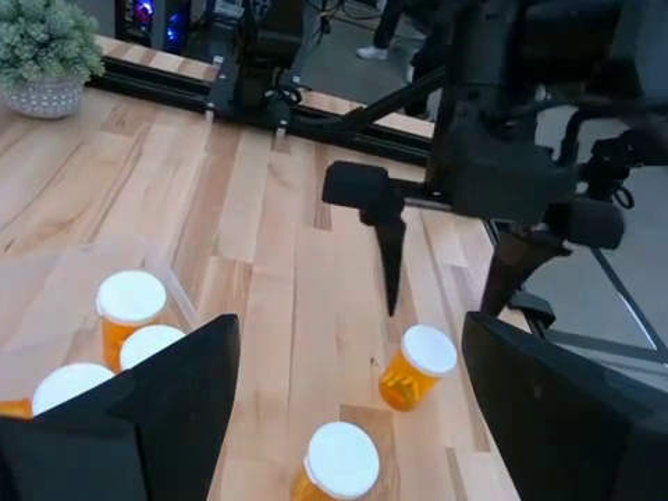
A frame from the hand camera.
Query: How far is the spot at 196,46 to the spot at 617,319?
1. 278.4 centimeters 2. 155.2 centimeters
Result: 1
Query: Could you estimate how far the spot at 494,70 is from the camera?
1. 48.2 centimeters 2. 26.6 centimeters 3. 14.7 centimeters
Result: 2
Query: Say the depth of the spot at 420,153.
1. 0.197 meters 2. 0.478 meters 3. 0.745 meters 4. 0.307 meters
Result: 3
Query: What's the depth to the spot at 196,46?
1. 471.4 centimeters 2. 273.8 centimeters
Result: 2
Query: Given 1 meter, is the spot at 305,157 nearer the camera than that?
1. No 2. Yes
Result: 2
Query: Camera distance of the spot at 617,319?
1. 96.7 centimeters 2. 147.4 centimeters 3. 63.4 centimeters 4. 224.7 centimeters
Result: 4
